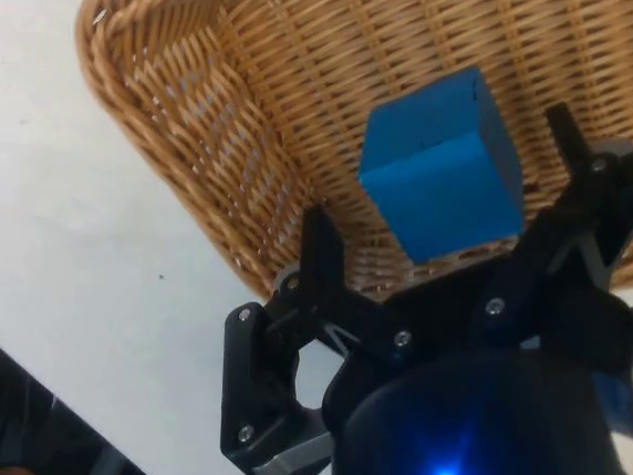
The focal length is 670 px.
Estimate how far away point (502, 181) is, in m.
0.249
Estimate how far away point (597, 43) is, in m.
0.263
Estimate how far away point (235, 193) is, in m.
0.294
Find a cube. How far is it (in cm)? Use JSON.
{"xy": [445, 166], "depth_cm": 24.6}
